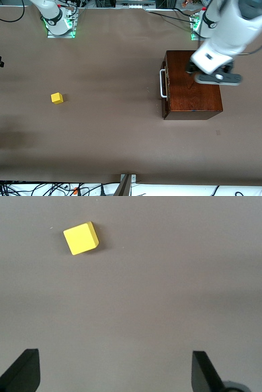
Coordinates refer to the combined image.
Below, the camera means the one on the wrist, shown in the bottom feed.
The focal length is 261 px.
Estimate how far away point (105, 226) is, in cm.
53.5
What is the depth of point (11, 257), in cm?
55.8
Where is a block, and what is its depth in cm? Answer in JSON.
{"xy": [80, 237], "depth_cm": 49.1}
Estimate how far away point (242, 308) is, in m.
0.571
